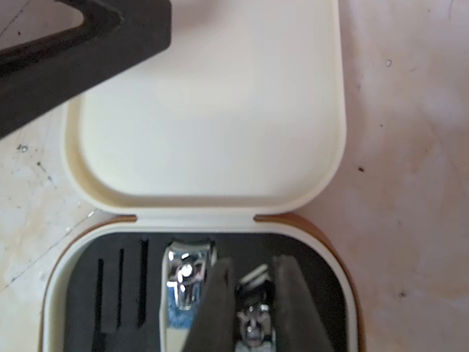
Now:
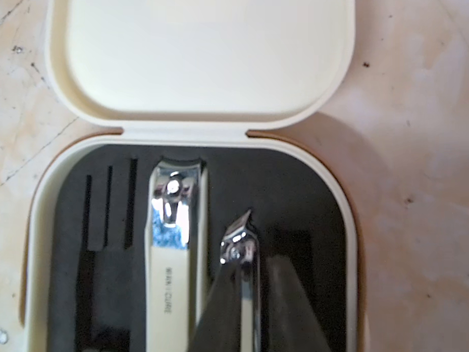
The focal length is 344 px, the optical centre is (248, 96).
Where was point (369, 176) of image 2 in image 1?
[367, 273]
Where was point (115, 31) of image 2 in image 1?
[126, 134]
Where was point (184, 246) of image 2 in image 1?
hidden
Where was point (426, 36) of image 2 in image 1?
[412, 145]
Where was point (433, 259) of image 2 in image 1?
[425, 349]
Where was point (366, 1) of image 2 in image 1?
[359, 111]
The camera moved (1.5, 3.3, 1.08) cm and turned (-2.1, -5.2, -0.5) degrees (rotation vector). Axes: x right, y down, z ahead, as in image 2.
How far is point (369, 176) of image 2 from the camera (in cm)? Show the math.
Match in image 1: (367, 273)
Lens distortion: small, but non-square pixels can throw off triangulation
Depth by eye ≈ 11.8 cm
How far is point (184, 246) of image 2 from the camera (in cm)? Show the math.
Match in image 1: hidden, so can't triangulate
Depth by eye ≈ 10.8 cm
